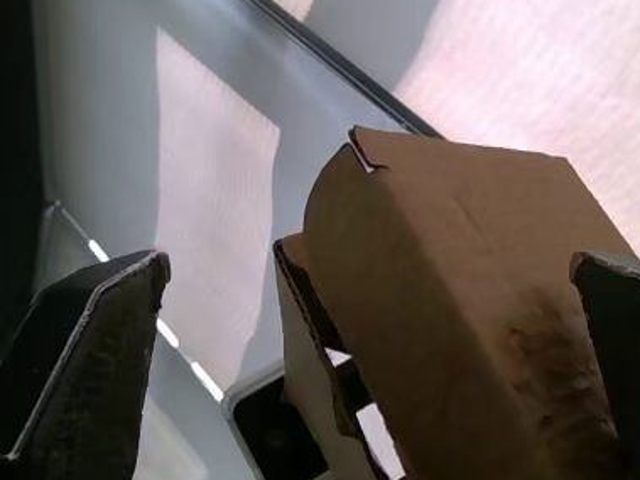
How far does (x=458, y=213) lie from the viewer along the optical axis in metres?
0.114

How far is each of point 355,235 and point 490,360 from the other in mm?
32

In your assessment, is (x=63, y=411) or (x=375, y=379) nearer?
(x=63, y=411)

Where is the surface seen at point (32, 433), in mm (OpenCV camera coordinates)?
(-27, 18, 63)

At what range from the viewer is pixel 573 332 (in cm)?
10.5

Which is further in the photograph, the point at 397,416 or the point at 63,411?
the point at 397,416

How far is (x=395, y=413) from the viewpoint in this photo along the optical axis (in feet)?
0.348

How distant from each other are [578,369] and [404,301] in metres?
0.028

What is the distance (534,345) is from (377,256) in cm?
2.9

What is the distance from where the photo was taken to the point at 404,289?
0.344 feet

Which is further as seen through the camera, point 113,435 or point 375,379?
point 375,379

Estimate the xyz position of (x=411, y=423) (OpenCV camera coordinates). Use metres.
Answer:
(0.014, 0.029, 0.103)

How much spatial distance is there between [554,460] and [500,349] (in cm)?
1.7

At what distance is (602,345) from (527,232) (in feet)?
0.114

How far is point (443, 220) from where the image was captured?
11.0cm

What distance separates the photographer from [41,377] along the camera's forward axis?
0.068m

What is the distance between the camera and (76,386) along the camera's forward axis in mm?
71

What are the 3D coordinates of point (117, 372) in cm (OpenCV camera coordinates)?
(-2.5, 1.6, 8.2)

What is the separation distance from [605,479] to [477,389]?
0.020m

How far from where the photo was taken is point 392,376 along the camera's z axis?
107 mm

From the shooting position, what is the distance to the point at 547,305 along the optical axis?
106 mm
